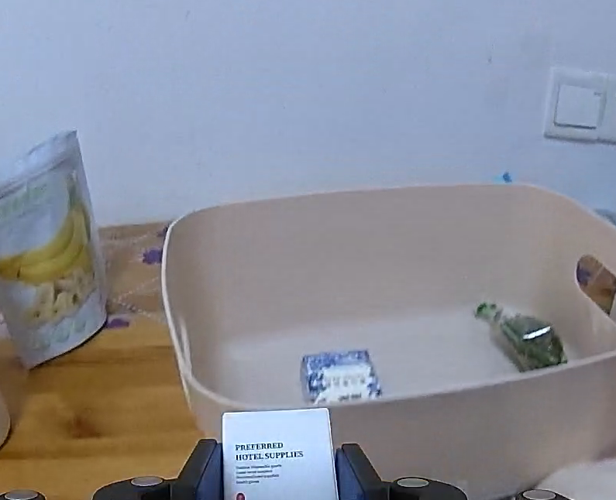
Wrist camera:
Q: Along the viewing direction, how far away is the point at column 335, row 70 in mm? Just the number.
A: 595
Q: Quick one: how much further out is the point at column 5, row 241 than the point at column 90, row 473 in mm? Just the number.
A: 52
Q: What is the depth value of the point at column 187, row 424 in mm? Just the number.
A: 359
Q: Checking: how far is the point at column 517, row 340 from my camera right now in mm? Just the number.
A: 398
